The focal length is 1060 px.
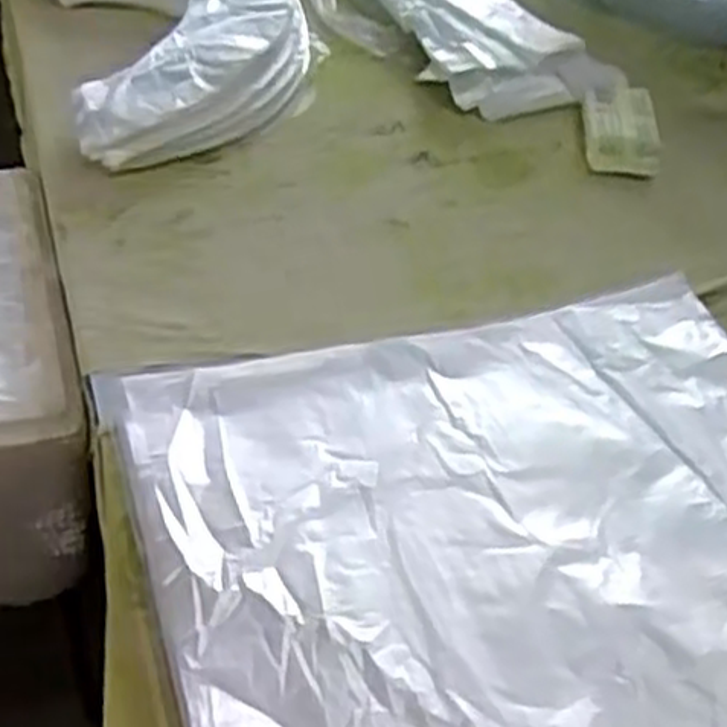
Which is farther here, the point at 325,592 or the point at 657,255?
the point at 657,255

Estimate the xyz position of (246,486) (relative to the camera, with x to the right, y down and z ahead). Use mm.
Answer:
(-51, 53, 455)

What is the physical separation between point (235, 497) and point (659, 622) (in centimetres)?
17.7

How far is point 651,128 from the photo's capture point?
0.698 m

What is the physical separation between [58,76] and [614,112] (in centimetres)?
40.1

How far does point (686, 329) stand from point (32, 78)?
515 millimetres

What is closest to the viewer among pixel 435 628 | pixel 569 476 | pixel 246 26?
pixel 435 628

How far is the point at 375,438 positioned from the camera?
1.588 feet

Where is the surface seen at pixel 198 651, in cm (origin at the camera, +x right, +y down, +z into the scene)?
(-6.2, 10.7, 39.6)

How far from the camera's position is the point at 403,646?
41.0cm

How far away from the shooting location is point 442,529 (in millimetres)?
454

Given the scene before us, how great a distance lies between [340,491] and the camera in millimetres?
461

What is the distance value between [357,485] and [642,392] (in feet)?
0.501

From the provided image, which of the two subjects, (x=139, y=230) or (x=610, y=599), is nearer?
(x=610, y=599)

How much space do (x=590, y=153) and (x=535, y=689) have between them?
0.390 metres

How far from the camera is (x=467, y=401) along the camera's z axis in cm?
50.5

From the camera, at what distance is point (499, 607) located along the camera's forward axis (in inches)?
16.80

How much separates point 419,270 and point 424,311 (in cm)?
2.7

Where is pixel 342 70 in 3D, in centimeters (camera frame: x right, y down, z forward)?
(-1.6, -21.8, 78.3)

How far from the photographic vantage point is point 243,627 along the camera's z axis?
0.407 meters

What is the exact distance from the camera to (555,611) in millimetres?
426

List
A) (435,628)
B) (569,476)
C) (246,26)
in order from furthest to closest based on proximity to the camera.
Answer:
(246,26)
(569,476)
(435,628)

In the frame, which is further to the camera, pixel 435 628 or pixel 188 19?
pixel 188 19
